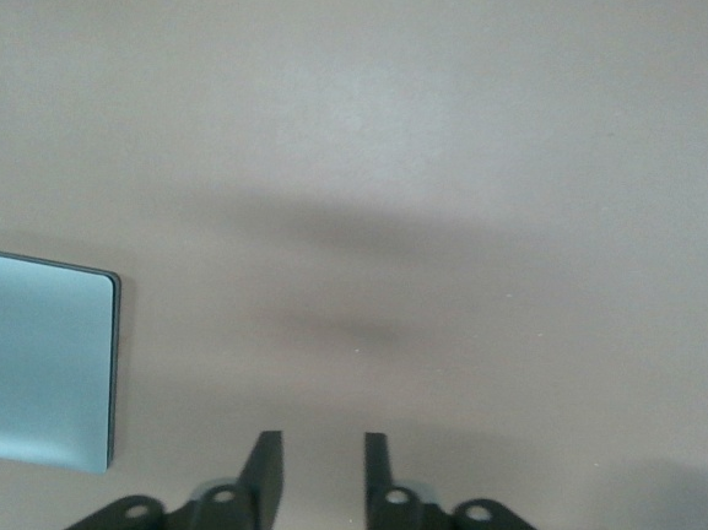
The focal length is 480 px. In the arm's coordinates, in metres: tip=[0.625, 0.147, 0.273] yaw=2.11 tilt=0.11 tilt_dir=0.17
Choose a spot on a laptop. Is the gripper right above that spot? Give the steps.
Laptop: at (38, 318)
Spot straight below the gripper: (353, 288)
Offset right in the picture ≈ -0.291 m
Offset up in the picture ≈ -0.024 m
Picture right, in the arm's axes = (cos(yaw), sin(yaw)) = (cos(2.11), sin(2.11)) = (-0.513, 0.858)
Picture up, in the arm's axes = (-sin(yaw), cos(yaw)) = (-0.858, -0.513)
Move = offset right * picture right + offset up * picture up = -0.291 * (-0.513, 0.858) + (-0.024) * (-0.858, -0.513) = (0.170, -0.237) m
Target = tip + move = (0.625, 0.147) + (0.170, -0.237) = (0.795, -0.090) m
Distance to move = sqrt(0.170^2 + (-0.237)^2) = 0.292 m
Lined up (within 0.02 m)? 0.292 >= 0.02, so no
